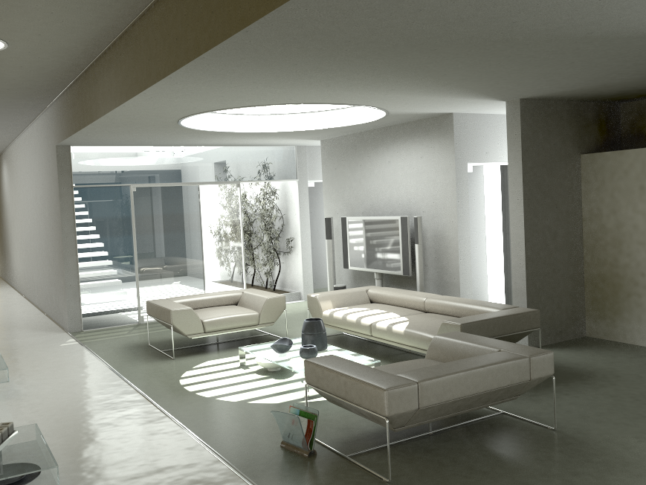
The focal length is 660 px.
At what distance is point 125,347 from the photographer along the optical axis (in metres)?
8.34

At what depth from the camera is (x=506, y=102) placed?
7.19 meters

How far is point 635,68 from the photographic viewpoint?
556 cm

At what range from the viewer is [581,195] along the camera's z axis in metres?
7.58

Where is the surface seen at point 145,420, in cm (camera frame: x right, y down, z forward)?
(-145, 145, 538)

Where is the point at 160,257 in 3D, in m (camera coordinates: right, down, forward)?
(-2.50, 0.23, 10.16)

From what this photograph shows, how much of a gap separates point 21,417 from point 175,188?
518 centimetres

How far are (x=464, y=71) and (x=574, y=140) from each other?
9.04 ft

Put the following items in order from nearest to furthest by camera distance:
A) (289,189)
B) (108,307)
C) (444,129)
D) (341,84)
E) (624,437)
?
(624,437) < (341,84) < (444,129) < (108,307) < (289,189)

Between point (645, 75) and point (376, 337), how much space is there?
359cm

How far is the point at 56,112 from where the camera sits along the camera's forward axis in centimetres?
910

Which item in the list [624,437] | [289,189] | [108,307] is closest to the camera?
[624,437]

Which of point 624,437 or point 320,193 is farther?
point 320,193

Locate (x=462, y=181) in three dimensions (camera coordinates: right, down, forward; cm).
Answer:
(170, -75, 804)

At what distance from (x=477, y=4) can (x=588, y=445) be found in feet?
9.62

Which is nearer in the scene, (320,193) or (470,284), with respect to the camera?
(470,284)

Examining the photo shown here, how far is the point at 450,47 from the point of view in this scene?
14.6 ft

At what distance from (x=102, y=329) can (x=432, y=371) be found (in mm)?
6692

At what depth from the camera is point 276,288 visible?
487 inches

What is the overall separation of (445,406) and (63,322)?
7315 millimetres

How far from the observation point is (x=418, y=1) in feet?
11.0

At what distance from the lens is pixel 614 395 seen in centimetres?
545
